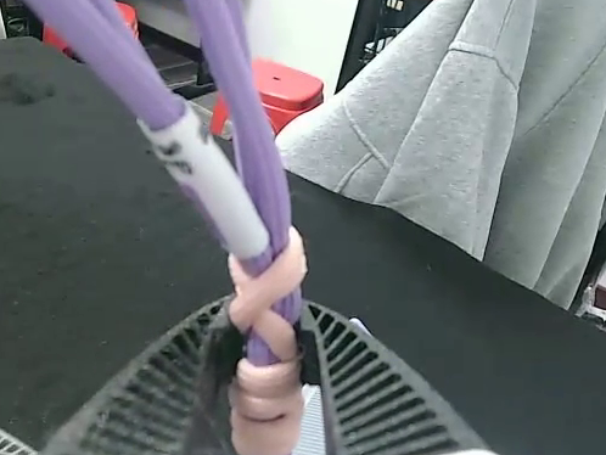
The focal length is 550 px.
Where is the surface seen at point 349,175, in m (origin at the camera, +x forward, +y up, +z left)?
(0.559, 0.053, -0.048)

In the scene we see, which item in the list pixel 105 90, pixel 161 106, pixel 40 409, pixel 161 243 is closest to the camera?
pixel 161 106

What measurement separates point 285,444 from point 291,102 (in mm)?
1738

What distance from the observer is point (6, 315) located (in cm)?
34.1

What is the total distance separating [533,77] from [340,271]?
27.4 cm

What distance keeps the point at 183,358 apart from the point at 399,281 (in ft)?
1.202

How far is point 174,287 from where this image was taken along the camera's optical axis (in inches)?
15.37

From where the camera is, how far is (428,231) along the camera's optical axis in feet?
1.711

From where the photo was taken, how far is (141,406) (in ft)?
0.300

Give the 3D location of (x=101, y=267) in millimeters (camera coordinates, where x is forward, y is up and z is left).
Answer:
(392, -28, 142)

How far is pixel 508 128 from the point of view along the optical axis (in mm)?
518

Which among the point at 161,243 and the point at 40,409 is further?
the point at 161,243

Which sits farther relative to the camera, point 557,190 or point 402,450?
point 557,190

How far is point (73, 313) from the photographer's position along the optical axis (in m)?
0.354

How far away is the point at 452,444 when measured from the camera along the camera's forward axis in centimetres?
8.7

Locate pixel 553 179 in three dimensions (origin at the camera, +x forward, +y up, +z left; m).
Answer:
(0.566, 0.050, -0.261)

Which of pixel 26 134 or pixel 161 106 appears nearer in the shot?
pixel 161 106

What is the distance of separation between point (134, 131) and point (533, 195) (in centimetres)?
42.0

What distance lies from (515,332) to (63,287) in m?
0.335

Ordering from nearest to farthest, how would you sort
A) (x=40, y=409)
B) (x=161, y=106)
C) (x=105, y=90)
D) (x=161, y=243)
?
(x=161, y=106) → (x=40, y=409) → (x=161, y=243) → (x=105, y=90)

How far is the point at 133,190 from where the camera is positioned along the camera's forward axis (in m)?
0.473

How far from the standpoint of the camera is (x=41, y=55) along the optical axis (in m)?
0.649

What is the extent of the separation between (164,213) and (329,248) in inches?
5.52
